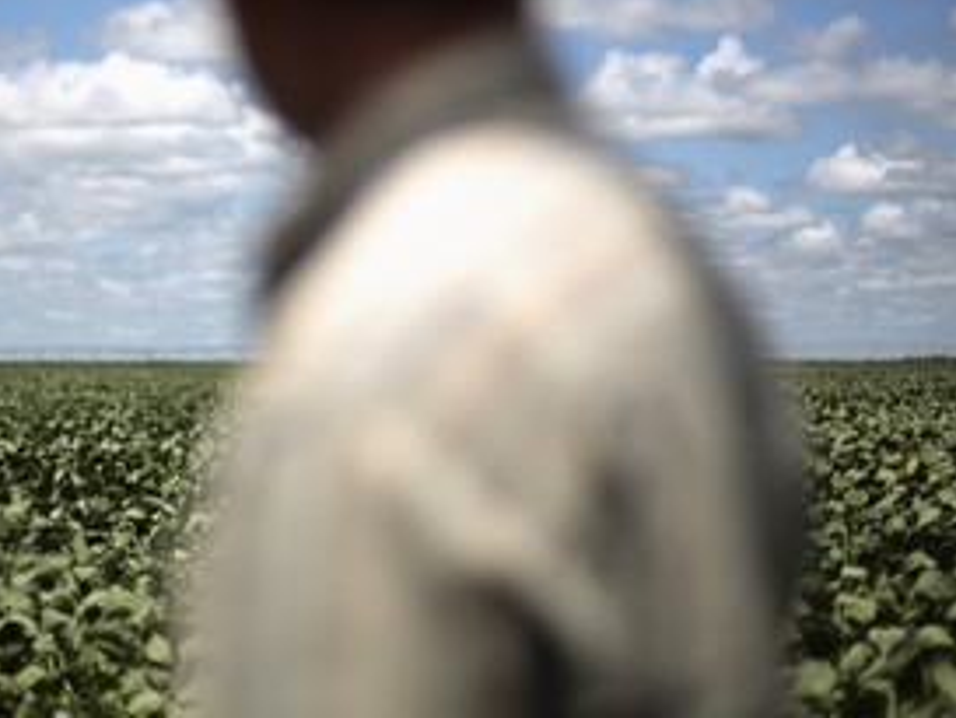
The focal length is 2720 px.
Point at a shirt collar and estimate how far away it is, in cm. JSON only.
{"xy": [411, 120], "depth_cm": 144.4}
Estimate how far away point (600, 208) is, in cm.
140.4
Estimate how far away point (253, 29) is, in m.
1.505
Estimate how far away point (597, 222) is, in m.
1.396
